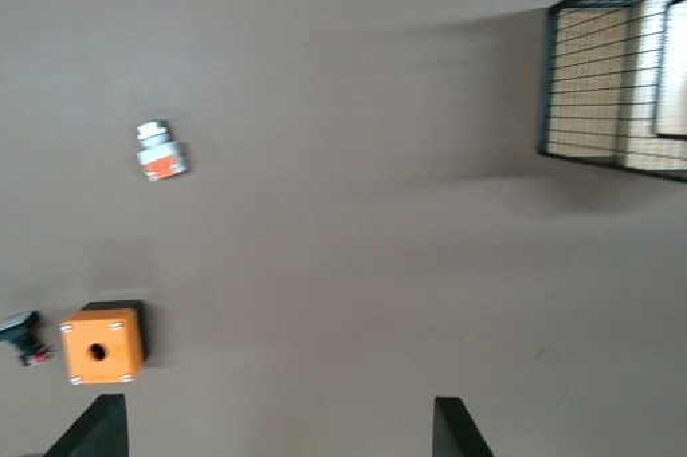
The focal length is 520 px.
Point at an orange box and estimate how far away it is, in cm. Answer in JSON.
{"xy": [103, 334], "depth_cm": 58.0}
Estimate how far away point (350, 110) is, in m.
0.579
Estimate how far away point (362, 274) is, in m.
0.621
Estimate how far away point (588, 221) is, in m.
0.599
